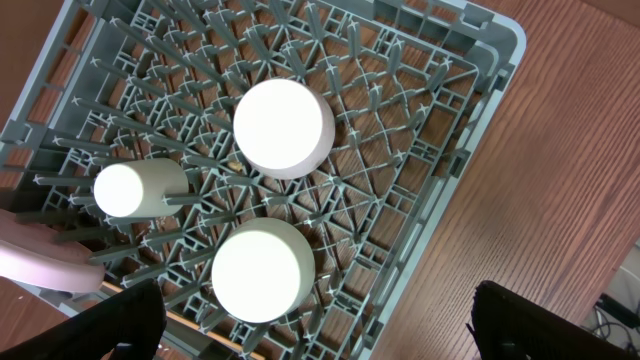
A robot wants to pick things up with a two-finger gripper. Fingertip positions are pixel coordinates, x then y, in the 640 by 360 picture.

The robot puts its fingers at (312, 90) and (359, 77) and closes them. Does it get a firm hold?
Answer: No

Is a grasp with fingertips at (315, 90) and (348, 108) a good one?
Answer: No

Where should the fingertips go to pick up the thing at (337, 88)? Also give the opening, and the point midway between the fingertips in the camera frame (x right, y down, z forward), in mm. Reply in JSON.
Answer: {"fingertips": [[325, 62], [344, 99]], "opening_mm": 52, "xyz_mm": [21, -120, 398]}

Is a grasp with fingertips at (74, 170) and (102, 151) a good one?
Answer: No

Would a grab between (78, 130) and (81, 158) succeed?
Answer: Yes

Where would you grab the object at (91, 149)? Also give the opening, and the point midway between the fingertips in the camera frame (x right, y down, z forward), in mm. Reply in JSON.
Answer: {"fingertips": [[63, 151], [98, 139]], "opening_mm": 53, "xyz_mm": [-318, -44, 432]}

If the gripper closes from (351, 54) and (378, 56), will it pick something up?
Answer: No

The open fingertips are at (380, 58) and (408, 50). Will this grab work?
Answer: Yes

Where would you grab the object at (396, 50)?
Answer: [[388, 34], [392, 79]]

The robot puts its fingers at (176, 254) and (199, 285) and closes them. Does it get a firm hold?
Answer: No

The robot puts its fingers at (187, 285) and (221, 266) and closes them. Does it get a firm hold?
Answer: No

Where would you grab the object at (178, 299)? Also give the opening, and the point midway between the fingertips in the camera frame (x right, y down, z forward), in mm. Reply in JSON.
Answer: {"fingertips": [[182, 304], [193, 278]], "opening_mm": 37, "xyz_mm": [-170, 149, 425]}

